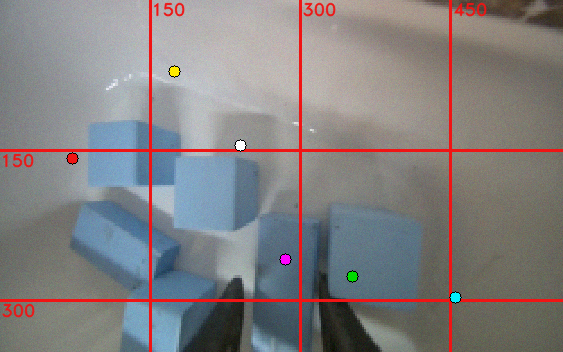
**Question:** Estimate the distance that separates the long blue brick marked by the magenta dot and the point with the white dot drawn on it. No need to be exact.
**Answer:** Approximately 6 cm.

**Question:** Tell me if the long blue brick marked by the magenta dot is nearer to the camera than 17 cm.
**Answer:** Yes.

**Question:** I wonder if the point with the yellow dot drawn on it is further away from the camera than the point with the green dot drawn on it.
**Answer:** Yes.

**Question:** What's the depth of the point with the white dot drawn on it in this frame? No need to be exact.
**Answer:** Approximately 11 cm.

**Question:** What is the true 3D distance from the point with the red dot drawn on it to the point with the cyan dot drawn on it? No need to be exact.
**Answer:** Approximately 24 cm.

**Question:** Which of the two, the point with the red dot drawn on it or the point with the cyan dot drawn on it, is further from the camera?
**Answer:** The point with the red dot drawn on it.

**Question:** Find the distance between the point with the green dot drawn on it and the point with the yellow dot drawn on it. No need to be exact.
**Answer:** Approximately 14 cm.

